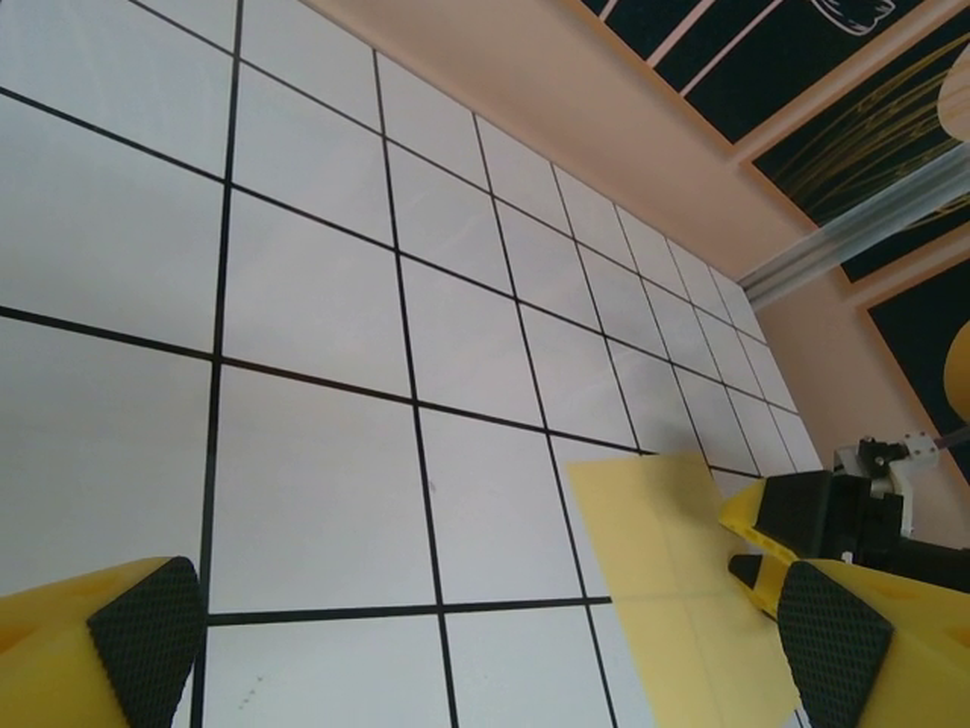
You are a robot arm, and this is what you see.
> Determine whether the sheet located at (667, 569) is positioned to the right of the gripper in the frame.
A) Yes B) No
A
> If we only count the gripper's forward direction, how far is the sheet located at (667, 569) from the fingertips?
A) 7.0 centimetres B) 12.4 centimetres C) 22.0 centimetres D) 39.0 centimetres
C
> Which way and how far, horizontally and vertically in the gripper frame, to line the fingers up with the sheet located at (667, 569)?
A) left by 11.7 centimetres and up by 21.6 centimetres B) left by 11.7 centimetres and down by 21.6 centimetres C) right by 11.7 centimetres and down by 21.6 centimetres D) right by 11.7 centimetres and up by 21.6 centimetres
C
